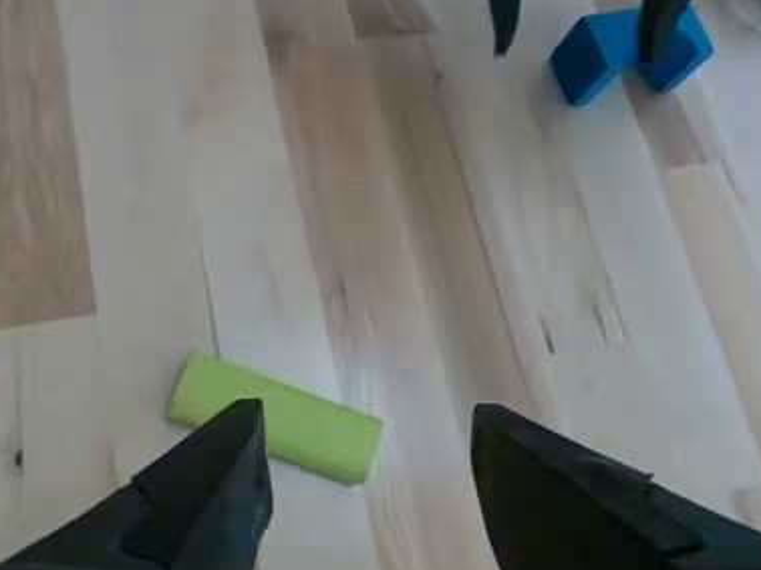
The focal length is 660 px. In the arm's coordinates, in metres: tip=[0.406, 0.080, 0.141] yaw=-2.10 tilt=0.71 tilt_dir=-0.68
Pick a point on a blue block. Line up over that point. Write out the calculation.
Blue block: pixel (596, 51)
Going straight down, the gripper lands at: (291, 492)
Offset right in the picture ~ 0.133 m
Offset up in the picture ~ 0.191 m
Picture right, in the arm's axes = (cos(yaw), sin(yaw)) = (cos(-2.10), sin(-2.10)) = (-0.505, -0.863)
Picture up, in the arm's axes = (-sin(yaw), cos(yaw)) = (0.863, -0.505)
Move = offset right * picture right + offset up * picture up = 0.133 * (-0.505, -0.863) + 0.191 * (0.863, -0.505) = (0.098, -0.211) m
New position = tip + move = (0.406, 0.080) + (0.098, -0.211) = (0.504, -0.131) m
Length of the move = sqrt(0.098**2 + (-0.211)**2) = 0.233 m
Already lined up (within 0.02 m)? 0.233 >= 0.02, so no
